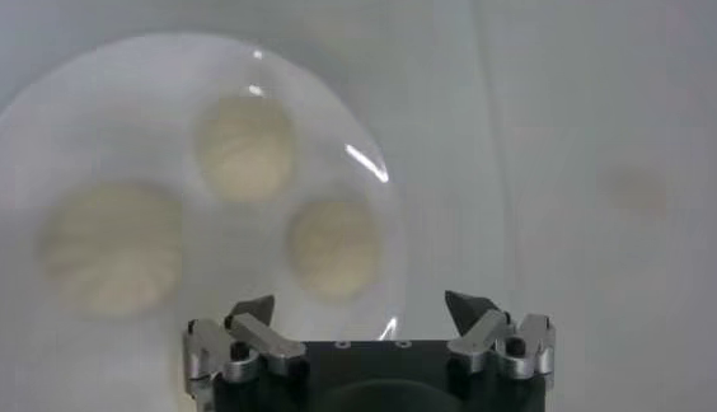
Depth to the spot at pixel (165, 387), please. 10.7 in.
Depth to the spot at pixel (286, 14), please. 14.9 in.
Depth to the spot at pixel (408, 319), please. 15.9 in.
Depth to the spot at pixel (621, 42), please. 16.2 in.
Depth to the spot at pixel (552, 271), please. 18.9 in.
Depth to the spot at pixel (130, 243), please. 10.6 in.
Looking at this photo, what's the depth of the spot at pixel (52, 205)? 9.6 in.
